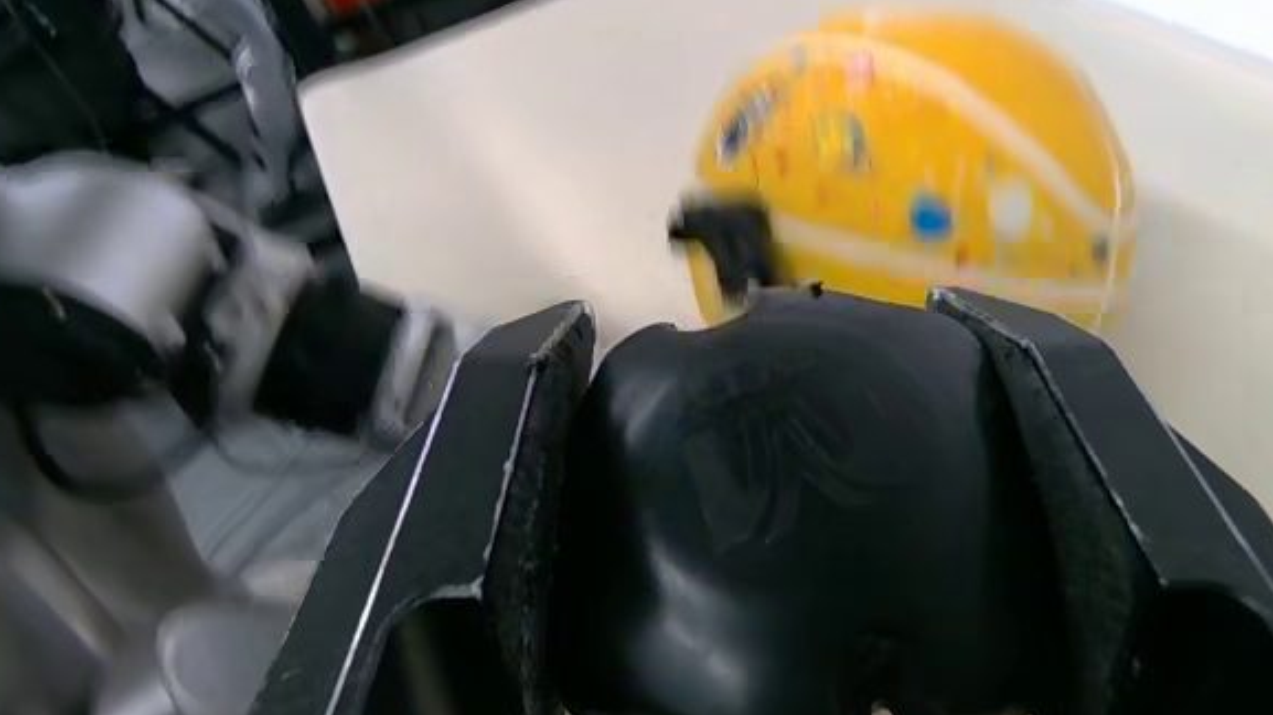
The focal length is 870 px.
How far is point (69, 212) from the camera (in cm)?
28.4
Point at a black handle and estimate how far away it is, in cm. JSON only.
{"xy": [777, 521], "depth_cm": 6.7}
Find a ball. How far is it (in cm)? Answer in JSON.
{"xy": [921, 171], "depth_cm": 27.3}
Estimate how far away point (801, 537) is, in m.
0.066
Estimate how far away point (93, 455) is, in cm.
35.7
